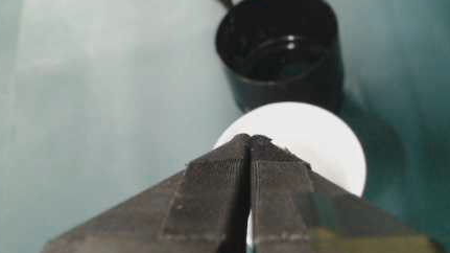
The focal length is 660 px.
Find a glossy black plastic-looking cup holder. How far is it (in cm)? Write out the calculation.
Location: (276, 41)
Edges: (217, 50), (339, 50)
Span in pixels = 339 − 217 = 122 px
Physical span ≈ 7.1 cm
Distance from the camera = focal length × physical span / span in pixels = 660 × 7.1 / 122 = 38.4 cm
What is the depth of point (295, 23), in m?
0.410
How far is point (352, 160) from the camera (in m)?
0.314
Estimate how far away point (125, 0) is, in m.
0.507
